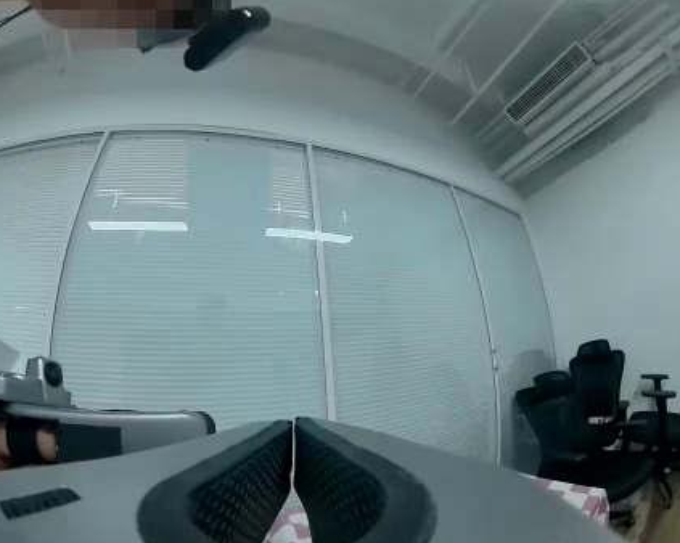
distance camera to the spot at (251, 264) - 874 millimetres
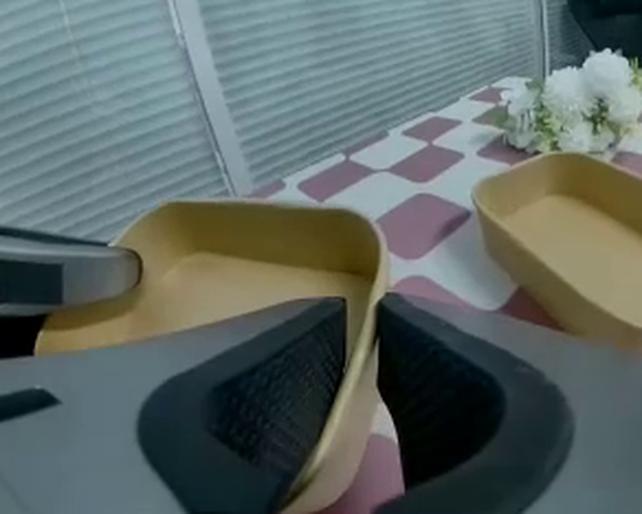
distance camera to the spot at (214, 196) - 539 millimetres
